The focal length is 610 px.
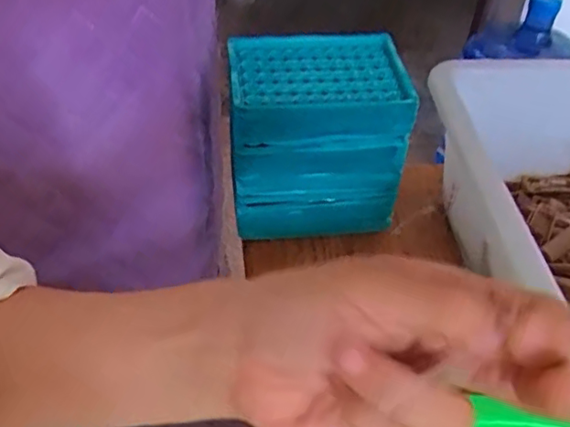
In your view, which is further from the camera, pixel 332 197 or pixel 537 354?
pixel 332 197

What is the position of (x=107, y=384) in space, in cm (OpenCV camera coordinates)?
(-7.0, 6.8, 24.0)

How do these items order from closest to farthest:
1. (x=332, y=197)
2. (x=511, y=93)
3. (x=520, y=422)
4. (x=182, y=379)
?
(x=182, y=379)
(x=520, y=422)
(x=332, y=197)
(x=511, y=93)

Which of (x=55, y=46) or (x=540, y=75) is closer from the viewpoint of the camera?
(x=55, y=46)

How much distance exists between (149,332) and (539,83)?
423mm

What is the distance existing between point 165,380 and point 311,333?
7.0cm

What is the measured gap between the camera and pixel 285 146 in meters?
0.44

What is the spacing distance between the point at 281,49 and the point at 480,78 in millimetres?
180

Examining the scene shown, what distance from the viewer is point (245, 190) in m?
0.47

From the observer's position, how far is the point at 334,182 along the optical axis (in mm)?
470

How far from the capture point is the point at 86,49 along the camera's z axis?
40.3cm

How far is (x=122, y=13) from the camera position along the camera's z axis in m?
0.40

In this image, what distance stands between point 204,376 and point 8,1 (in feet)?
0.99

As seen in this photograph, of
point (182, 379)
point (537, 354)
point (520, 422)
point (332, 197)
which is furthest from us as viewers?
point (332, 197)

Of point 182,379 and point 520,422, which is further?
point 520,422

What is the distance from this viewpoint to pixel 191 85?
0.44 metres

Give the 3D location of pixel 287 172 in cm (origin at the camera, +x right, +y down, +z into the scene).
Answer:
(0.2, -3.1, 45.8)

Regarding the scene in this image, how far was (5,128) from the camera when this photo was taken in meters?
0.43

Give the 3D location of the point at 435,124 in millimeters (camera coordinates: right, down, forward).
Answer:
(128, -75, 514)

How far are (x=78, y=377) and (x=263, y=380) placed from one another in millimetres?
90

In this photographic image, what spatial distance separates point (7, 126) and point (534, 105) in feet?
1.51

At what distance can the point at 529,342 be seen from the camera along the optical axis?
163 millimetres

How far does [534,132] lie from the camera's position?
2.084ft
